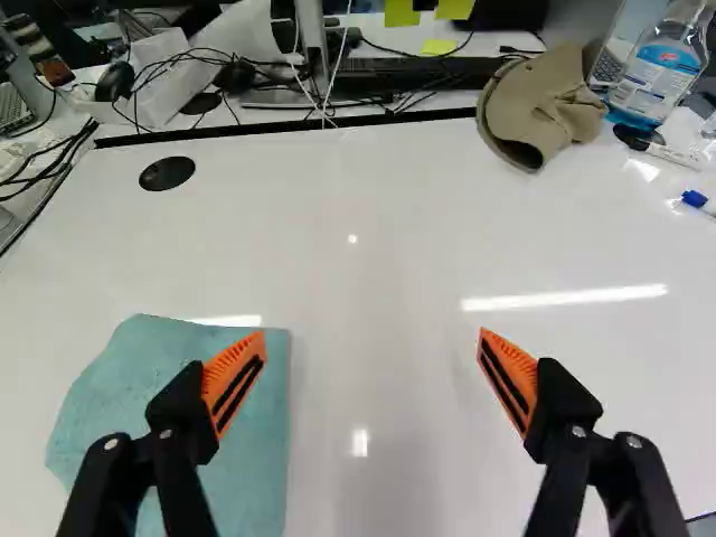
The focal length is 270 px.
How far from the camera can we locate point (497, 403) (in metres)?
0.247

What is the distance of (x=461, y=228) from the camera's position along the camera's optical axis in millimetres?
361

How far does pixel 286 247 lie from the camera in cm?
35.2

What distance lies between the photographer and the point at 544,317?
0.290 metres

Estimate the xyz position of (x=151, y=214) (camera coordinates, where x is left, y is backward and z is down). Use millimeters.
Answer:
(321, -391, -96)

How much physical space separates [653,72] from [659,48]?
0.033 meters

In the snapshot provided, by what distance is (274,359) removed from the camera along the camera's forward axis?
10.42 inches

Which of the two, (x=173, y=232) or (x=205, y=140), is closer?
(x=173, y=232)

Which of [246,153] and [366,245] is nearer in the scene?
[366,245]

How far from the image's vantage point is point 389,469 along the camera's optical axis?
22.3 centimetres

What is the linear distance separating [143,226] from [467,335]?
458 mm

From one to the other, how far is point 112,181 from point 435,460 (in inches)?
24.10

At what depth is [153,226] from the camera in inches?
14.88

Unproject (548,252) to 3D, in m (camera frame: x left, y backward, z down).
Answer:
(-0.230, -0.336, -0.034)

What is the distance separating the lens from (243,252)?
35.0cm

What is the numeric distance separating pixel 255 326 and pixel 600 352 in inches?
14.34

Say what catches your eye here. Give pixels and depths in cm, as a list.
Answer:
- beige cap (538, 106): 45.3 cm
- crumpled green towel (119, 387): 21.7 cm

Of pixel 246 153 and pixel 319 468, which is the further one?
pixel 246 153
